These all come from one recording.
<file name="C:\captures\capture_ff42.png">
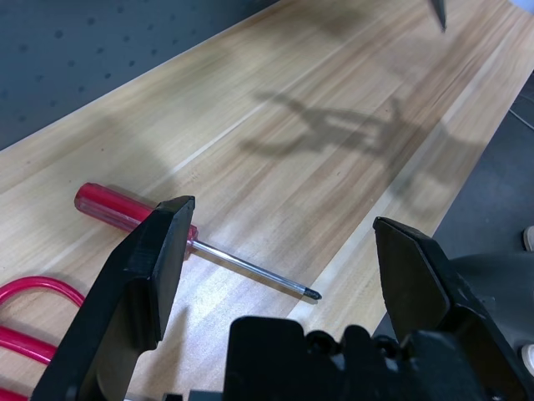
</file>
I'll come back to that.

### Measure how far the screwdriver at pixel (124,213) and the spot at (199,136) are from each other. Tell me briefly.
Around 10.7 centimeters.

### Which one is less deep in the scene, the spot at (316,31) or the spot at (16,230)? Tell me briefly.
The spot at (16,230) is nearer the lens.

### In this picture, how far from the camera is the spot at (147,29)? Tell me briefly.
Looks like 27.5 centimeters.

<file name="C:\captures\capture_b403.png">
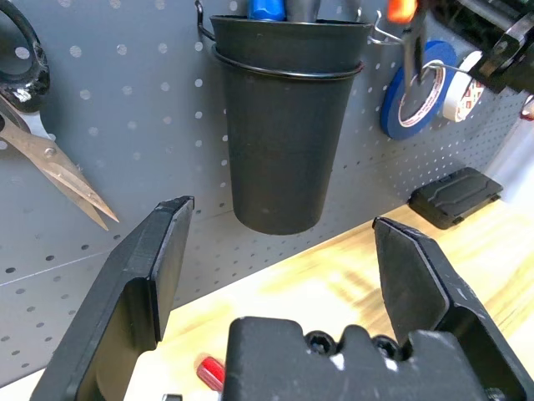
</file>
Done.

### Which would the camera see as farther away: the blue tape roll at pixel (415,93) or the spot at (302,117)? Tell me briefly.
The blue tape roll at pixel (415,93) is further.

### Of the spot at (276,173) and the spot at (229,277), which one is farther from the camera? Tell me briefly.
The spot at (229,277) is farther.

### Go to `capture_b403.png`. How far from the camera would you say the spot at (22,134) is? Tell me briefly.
Roughly 16.2 centimeters from the viewpoint.

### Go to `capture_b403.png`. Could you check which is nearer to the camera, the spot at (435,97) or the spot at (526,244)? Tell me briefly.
Going with the spot at (435,97).

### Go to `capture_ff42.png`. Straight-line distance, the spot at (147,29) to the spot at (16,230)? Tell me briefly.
It's about 18.9 centimeters.

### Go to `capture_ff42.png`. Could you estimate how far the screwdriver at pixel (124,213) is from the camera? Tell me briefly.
It's 21.0 centimeters away.

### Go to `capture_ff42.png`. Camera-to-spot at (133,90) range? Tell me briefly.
It's about 30.5 centimeters away.

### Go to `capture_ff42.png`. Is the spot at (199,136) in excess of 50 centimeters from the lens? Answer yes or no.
no

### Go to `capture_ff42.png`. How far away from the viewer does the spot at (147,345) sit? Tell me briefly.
8.7 centimeters.

